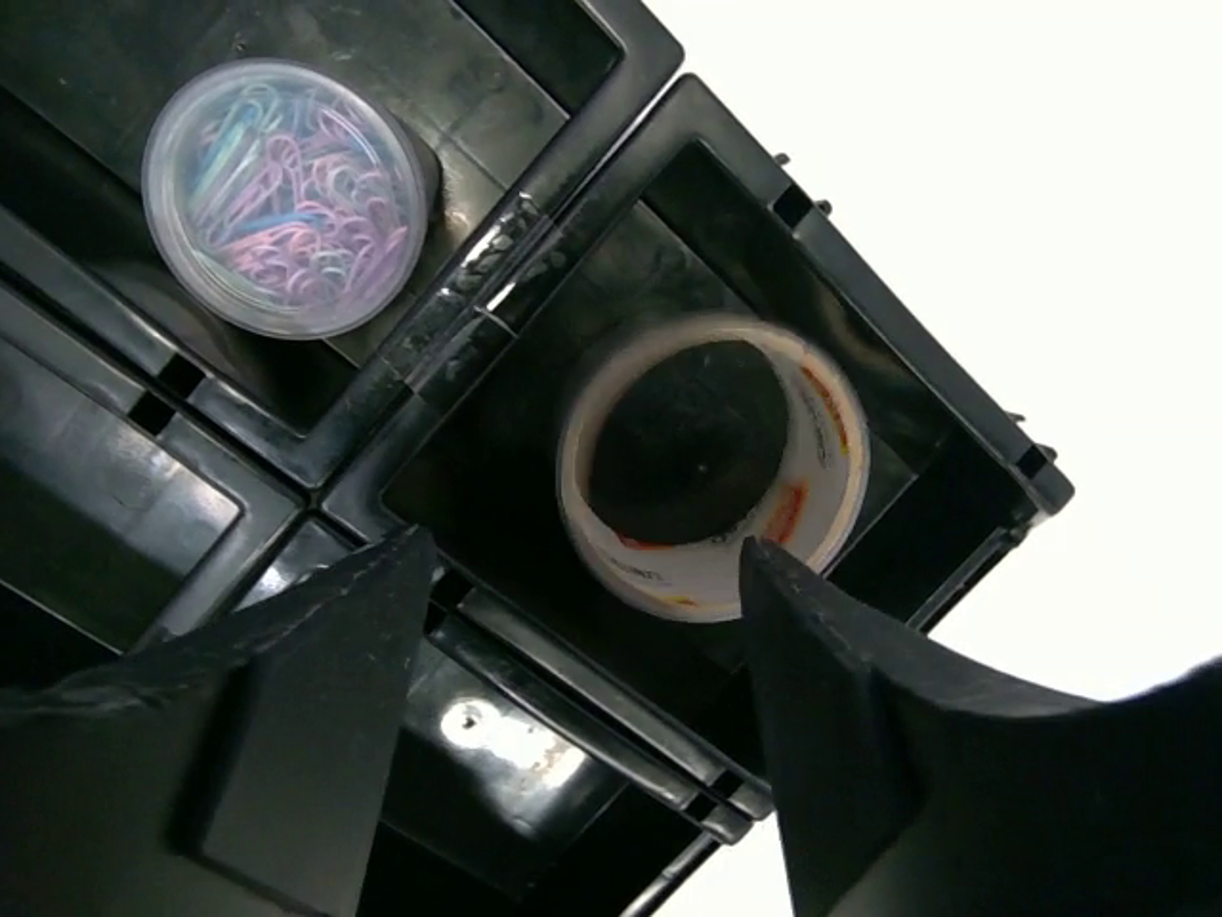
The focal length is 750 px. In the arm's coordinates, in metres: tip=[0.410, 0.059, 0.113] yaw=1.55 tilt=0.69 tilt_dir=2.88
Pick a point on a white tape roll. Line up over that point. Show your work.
White tape roll: at (825, 413)
Spot straight below the gripper: (551, 486)
Error right in the image ~ 0.081 m
Error up in the image ~ 0.017 m
Image right, in the arm's axes = (cos(yaw), sin(yaw)) = (cos(1.55), sin(1.55)) = (0.021, 1.000)
Image up, in the arm's axes = (-sin(yaw), cos(yaw)) = (-1.000, 0.021)
Move = error right * image right + error up * image up = 0.081 * (0.021, 1.000) + 0.017 * (-1.000, 0.021) = (-0.015, 0.081) m
New position = tip + move = (0.410, 0.059) + (-0.015, 0.081) = (0.395, 0.140) m
Distance to move = sqrt((-0.015)**2 + 0.081**2) = 0.082 m
Lined up before moving (within 0.02 m)? 0.082 >= 0.02, so no
